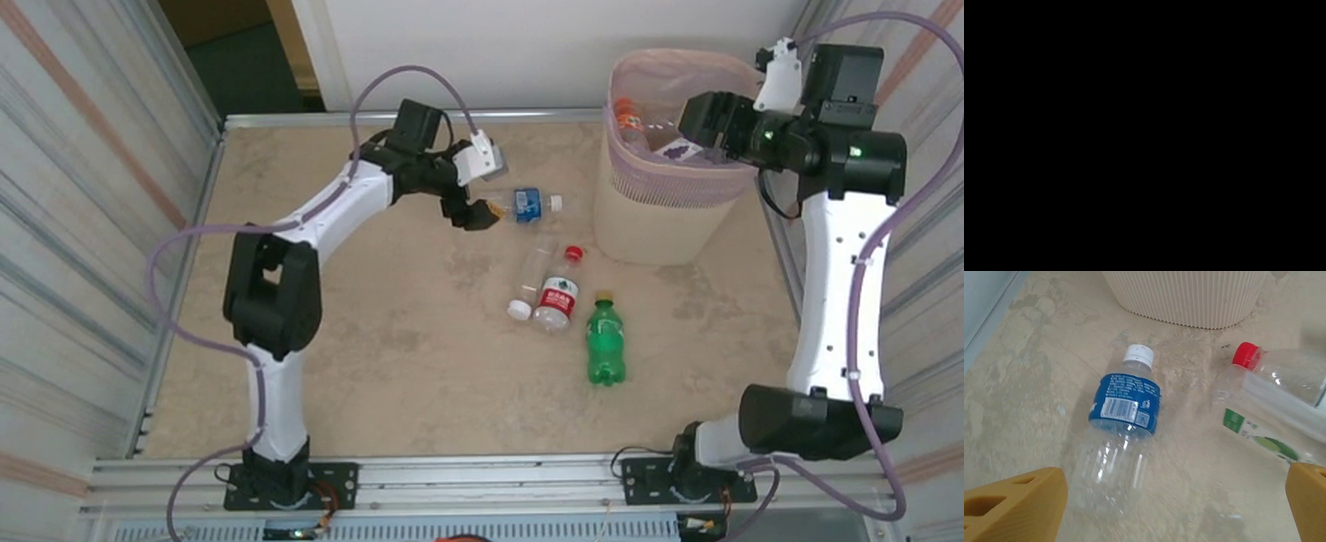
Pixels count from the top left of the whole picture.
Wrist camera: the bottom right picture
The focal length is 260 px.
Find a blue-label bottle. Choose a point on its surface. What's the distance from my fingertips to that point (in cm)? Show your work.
Where the fingertips would meet: at (1173, 475), depth ≈ 9.4 cm
Blue-label bottle: at (1122, 423), depth ≈ 22.2 cm
Ahead = object depth - fingertip depth = 22.2 - 9.4 = 12.8 cm
Right of the fingertips ≈ -4.3 cm
Down from the fingertips ≈ 0.2 cm
Straight-line distance = √(ahead² + right² + down²) = √(12.8² + (-4.3)² + 0.2²) = 13.5 cm
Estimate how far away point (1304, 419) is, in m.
0.21
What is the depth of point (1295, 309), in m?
0.32
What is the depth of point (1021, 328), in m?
0.36
